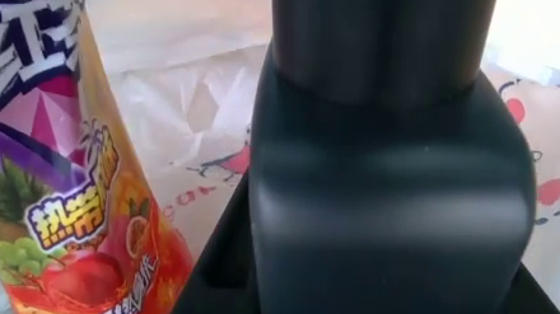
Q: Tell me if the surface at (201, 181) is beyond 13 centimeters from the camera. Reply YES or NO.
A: YES
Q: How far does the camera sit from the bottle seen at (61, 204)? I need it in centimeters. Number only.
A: 12.1
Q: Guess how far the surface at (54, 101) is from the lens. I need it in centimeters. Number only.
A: 11.0
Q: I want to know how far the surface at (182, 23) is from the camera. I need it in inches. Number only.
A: 8.9
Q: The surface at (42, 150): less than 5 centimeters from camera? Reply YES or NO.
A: NO
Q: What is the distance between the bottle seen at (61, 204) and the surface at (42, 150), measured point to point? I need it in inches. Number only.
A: 0.7
